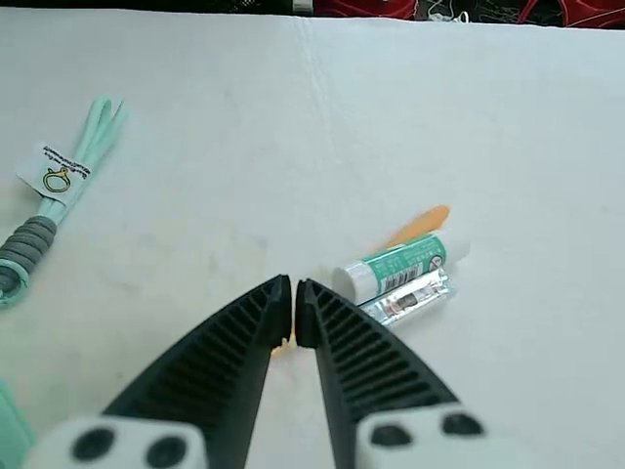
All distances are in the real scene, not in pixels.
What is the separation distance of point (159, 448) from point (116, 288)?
0.16 m

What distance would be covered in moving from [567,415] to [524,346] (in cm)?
3.5

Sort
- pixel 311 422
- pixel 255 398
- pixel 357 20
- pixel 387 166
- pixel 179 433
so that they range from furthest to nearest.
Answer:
1. pixel 357 20
2. pixel 387 166
3. pixel 311 422
4. pixel 255 398
5. pixel 179 433

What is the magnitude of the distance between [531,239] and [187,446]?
0.804 ft

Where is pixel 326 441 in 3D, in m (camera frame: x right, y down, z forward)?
(0.002, 0.085, 0.182)

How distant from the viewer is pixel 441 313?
22.5 centimetres

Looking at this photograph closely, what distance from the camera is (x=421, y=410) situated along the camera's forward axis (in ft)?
0.26

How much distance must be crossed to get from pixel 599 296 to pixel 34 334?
284 mm

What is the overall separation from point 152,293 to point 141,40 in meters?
0.23

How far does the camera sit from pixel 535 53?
1.320 feet

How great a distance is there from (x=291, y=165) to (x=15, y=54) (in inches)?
8.63

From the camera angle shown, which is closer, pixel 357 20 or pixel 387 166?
pixel 387 166

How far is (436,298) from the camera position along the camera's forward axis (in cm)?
21.5

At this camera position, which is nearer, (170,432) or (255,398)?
(170,432)

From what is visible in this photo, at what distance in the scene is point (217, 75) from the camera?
326 mm

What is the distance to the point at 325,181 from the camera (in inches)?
10.78

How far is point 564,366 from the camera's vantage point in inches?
8.49

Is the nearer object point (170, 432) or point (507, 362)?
point (170, 432)

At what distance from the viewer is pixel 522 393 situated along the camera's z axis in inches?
8.07

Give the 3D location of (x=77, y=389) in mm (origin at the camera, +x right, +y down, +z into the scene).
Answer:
(-100, 63, 181)

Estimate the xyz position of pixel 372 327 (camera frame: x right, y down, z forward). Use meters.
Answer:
(0.013, 0.024, 0.114)

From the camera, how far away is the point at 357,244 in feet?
0.81

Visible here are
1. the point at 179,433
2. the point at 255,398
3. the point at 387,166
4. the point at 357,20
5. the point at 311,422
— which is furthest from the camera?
the point at 357,20
